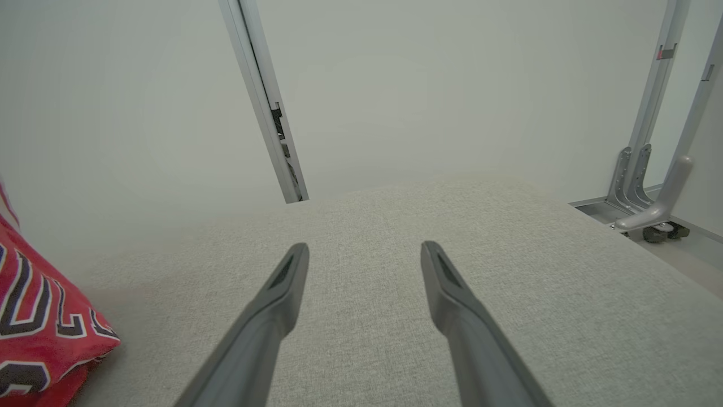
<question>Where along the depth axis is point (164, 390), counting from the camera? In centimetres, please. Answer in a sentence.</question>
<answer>As far as I can tell, point (164, 390) is 19.4 centimeters from the camera.</answer>
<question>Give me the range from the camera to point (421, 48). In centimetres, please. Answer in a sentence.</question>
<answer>Point (421, 48) is at a depth of 64.4 centimeters.</answer>
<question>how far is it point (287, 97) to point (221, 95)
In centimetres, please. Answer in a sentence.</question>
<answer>Point (287, 97) and point (221, 95) are 14.8 centimeters apart.</answer>
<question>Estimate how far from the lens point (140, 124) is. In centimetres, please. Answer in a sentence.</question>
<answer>Along the camera's viewing axis, point (140, 124) is 63.4 centimeters out.</answer>
